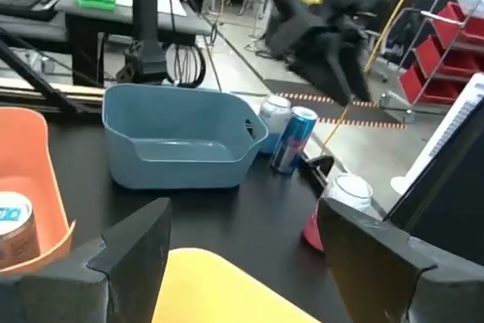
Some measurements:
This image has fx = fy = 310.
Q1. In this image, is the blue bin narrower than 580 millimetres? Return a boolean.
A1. True

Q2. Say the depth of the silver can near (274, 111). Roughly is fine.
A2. 642 millimetres

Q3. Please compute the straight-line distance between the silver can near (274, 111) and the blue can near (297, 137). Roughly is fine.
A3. 75 millimetres

